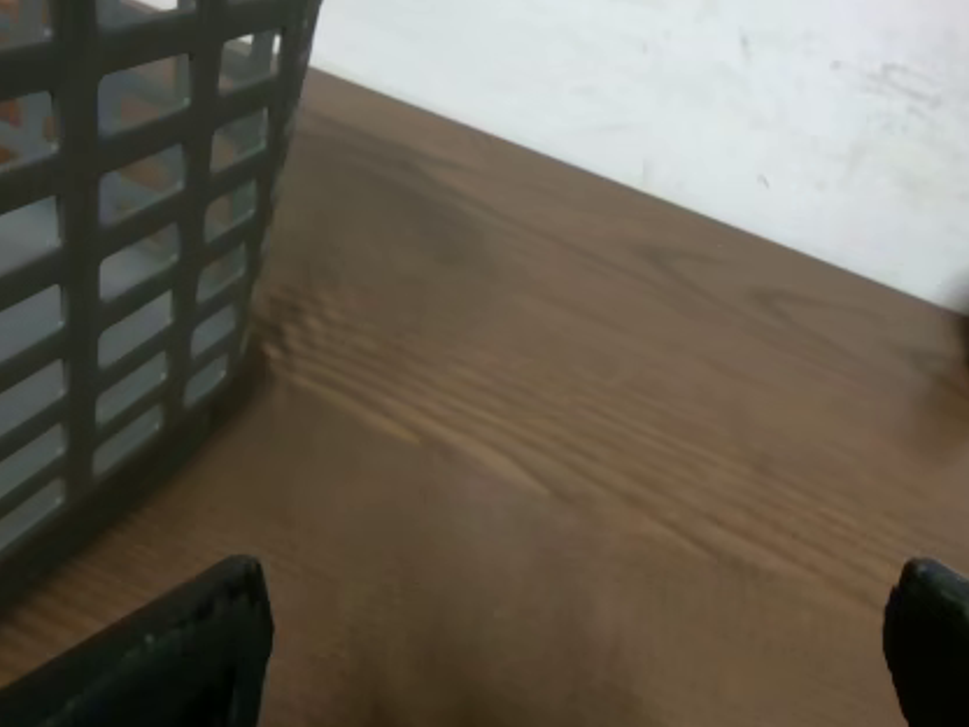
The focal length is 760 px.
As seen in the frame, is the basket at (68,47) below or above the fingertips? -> above
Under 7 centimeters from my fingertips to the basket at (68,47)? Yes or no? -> no
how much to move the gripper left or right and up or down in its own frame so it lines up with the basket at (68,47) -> left by 9.1 centimeters, then up by 5.9 centimeters
